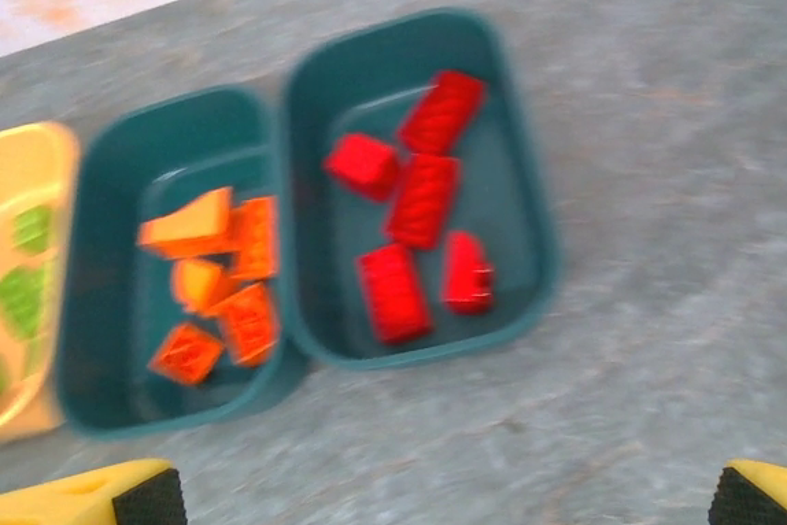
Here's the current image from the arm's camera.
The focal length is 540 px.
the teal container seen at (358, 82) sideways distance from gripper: left by 6.7 cm
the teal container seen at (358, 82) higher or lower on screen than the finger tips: higher
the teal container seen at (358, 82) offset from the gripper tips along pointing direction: 37.0 cm
